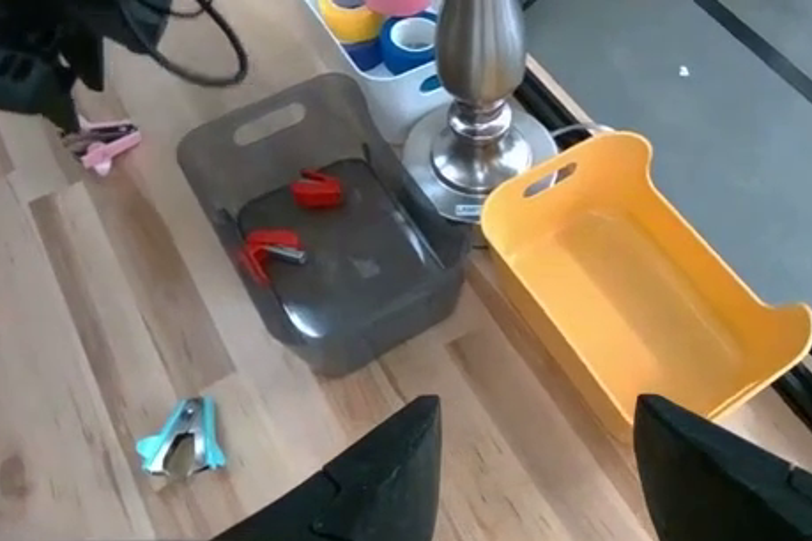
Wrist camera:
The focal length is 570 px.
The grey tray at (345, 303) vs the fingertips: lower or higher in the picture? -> Higher.
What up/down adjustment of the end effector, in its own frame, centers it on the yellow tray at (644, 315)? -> 10 cm down.
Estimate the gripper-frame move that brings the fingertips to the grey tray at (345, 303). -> 12 cm to the left, 9 cm down, 32 cm forward.
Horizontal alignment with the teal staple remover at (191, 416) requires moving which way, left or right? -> Left.
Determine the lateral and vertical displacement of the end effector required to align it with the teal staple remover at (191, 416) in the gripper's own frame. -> 21 cm to the left, 14 cm down.
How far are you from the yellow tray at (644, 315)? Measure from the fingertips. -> 34 cm.
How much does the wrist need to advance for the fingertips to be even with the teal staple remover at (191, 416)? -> 24 cm.
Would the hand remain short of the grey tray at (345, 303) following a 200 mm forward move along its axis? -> Yes.
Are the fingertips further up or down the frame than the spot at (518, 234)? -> Down.
